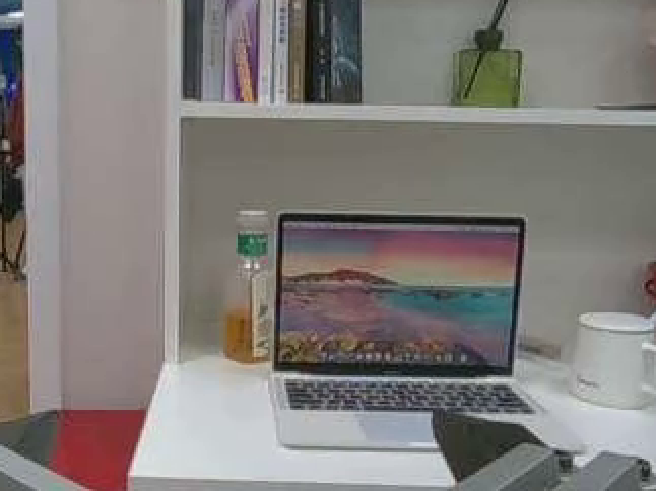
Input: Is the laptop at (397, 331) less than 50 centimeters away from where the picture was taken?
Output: nope
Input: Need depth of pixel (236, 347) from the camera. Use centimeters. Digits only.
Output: 103.2
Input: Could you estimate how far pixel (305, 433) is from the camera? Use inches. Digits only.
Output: 31.2
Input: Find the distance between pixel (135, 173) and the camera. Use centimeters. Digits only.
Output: 119.8
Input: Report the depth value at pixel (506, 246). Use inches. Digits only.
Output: 38.2
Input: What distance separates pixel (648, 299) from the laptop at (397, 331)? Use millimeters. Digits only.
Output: 523
